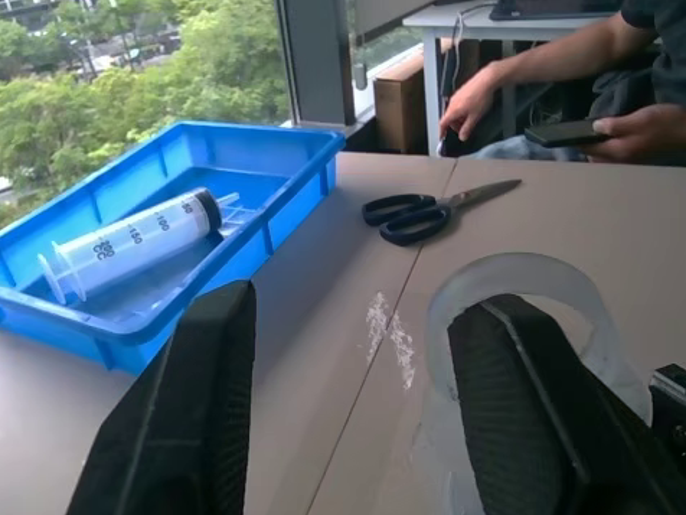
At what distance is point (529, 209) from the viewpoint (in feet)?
1.82

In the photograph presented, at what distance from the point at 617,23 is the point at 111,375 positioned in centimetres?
90.0

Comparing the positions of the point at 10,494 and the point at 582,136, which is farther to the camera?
the point at 582,136

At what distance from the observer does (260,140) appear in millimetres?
635

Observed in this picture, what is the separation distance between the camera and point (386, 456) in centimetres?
33.6

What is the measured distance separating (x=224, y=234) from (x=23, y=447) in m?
0.26

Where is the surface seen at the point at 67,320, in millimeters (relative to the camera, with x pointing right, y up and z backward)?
(-192, -44, -390)

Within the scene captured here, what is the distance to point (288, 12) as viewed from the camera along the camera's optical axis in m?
1.30

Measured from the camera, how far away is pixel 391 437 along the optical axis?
34.7 cm

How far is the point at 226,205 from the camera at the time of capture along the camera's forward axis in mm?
602

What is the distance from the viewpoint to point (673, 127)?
0.75 m

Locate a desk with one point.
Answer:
(528, 243)

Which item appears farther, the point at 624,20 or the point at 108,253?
the point at 624,20

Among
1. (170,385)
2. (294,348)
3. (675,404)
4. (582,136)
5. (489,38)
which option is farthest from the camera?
(489,38)

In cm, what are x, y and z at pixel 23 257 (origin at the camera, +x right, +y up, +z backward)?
(-29.1, 0.0, -50.8)

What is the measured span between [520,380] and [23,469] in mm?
372

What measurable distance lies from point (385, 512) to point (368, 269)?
8.94 inches

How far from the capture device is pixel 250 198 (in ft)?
2.04
